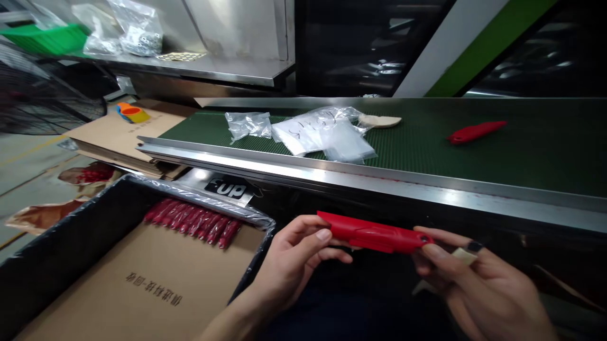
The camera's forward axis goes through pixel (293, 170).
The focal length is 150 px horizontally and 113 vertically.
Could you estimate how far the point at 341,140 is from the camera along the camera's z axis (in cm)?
35.9

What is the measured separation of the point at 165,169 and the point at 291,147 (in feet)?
2.003

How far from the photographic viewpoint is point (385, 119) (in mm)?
371

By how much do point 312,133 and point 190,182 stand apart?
58.7cm

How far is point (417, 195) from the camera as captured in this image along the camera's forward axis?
25.3 cm

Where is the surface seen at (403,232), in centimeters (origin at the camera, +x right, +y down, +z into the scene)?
(12.2, 9.1, 16.8)

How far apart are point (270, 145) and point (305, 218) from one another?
27.9 centimetres

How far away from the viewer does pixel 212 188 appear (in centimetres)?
60.0

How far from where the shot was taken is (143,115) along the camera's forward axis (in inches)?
28.91

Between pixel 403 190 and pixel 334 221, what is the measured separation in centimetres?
17.0

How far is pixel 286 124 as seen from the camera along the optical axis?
0.433m

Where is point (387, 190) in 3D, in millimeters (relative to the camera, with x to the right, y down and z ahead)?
(164, 44, 267)

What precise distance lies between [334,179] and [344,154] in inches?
3.36

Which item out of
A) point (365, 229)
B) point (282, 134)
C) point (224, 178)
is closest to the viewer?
point (365, 229)

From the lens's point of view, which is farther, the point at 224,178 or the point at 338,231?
the point at 224,178

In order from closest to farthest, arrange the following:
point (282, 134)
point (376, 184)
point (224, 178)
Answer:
point (376, 184) < point (282, 134) < point (224, 178)

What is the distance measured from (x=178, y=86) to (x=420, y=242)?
111.1 centimetres

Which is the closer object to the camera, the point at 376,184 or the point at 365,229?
the point at 365,229

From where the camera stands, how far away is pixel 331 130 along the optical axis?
38.0 cm

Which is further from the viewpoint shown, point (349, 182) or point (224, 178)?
point (224, 178)

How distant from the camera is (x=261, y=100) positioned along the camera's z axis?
0.590 metres

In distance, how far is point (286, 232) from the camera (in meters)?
0.184

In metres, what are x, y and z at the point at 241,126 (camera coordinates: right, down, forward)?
(-0.129, -0.146, 0.370)
